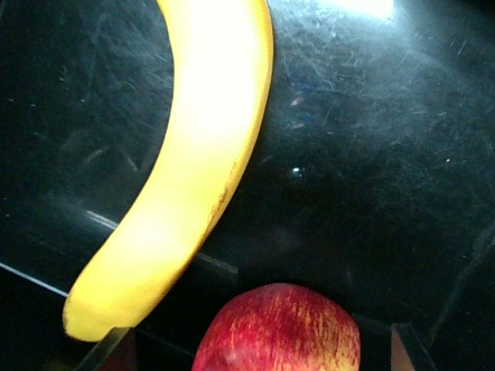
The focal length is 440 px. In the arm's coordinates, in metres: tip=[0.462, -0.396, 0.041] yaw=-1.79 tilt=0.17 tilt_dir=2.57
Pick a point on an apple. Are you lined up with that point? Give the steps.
Apple: at (276, 364)
Spot straight below the gripper: (266, 335)
Error right in the picture ≈ 0.005 m
Error up in the picture ≈ -0.001 m
Picture right, in the arm's axes = (cos(yaw), sin(yaw)) = (cos(-1.79), sin(-1.79)) = (-0.217, -0.976)
Picture up, in the arm's axes = (-sin(yaw), cos(yaw)) = (0.976, -0.217)
Move = error right × picture right + error up × picture up = 0.005 × (-0.217, -0.976) + (-0.001) × (0.976, -0.217) = (-0.002, -0.005) m
Target = tip + move = (0.462, -0.396) + (-0.002, -0.005) = (0.460, -0.401) m
Distance to move = √((-0.002)² + (-0.005)²) = 0.005 m
Lined up (within 0.02 m)? 0.005 < 0.02, so yes
